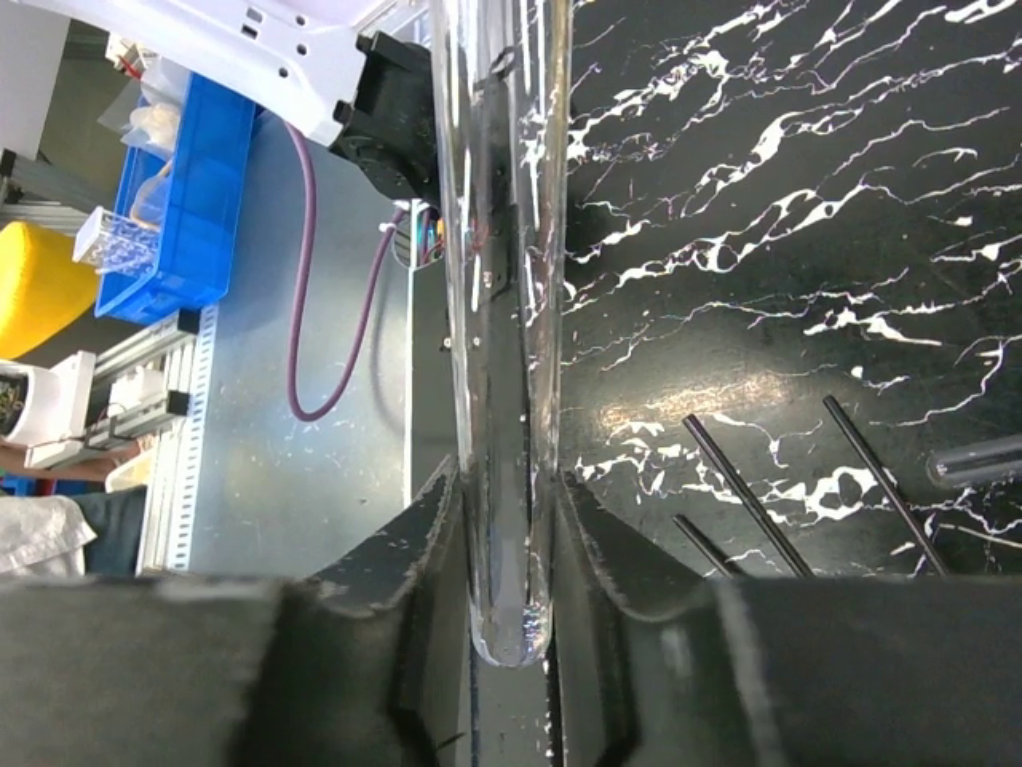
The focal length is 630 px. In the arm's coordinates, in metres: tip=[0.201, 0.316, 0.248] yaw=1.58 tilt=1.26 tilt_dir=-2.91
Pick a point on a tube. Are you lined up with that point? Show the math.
Tube: pixel (502, 51)
Spot straight below the gripper: (766, 539)
Gap right in the picture ≈ 0.043 m, ignoring height (the point only appears left of the landing spot because of the viewpoint)
Gap up in the picture ≈ 0.048 m
Picture right, in the arm's axes = (cos(yaw), sin(yaw)) = (cos(1.58), sin(1.58)) = (-0.009, 1.000)
Picture up, in the arm's axes = (-sin(yaw), cos(yaw)) = (-1.000, -0.009)
Move = gap right × picture right + gap up × picture up = 0.043 × (-0.009, 1.000) + 0.048 × (-1.000, -0.009) = (-0.048, 0.043) m
Goal = tip + move = (0.201, 0.316) + (-0.048, 0.043) = (0.153, 0.359) m
Length of the move = √((-0.048)² + 0.043²) = 0.064 m
Lined up (within 0.02 m)? 0.064 ≥ 0.02, so no
